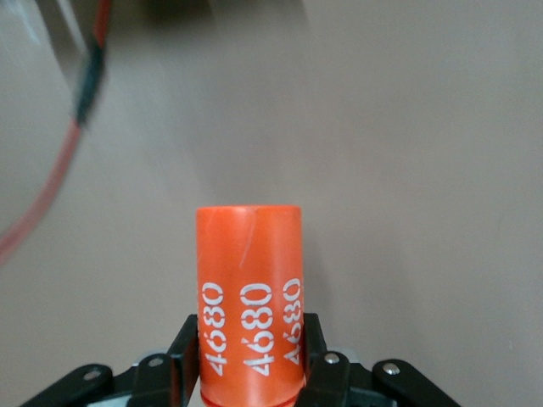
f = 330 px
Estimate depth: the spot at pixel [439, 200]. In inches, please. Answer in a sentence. From the viewpoint of this photo, the spot at pixel [439, 200] is 11.0 in away.
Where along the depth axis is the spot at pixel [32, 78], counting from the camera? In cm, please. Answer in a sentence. The spot at pixel [32, 78] appears at a camera distance of 23.8 cm.
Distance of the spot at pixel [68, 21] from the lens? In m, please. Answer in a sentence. Seen from the camera, the spot at pixel [68, 21] lies at a depth of 0.241 m.
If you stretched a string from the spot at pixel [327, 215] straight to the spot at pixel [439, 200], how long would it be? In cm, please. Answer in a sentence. Going straight from the spot at pixel [327, 215] to the spot at pixel [439, 200] covers 10.0 cm.
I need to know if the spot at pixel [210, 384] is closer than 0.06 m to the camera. No
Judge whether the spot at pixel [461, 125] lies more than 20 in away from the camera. No
